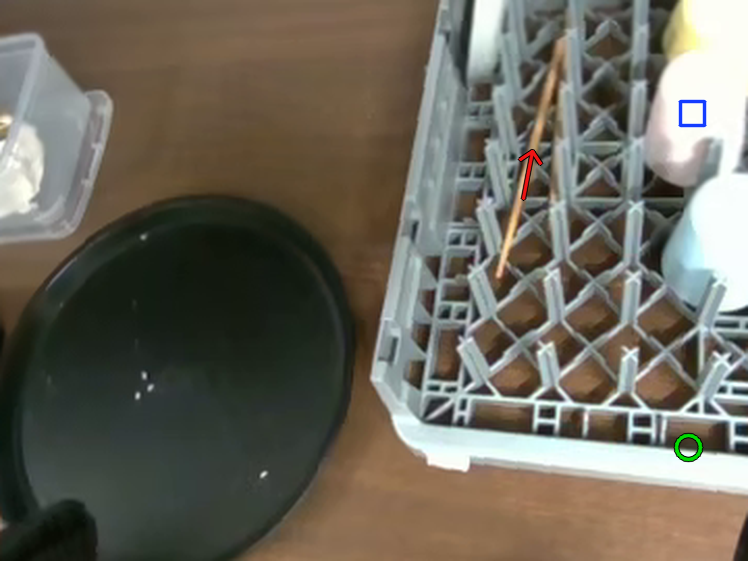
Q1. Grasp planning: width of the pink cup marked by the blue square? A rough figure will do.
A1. Around 64 mm, I'd say.

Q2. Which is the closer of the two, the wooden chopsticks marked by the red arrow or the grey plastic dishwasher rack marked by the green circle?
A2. the grey plastic dishwasher rack

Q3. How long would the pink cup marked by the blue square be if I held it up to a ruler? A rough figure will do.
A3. It's about 100 mm long.

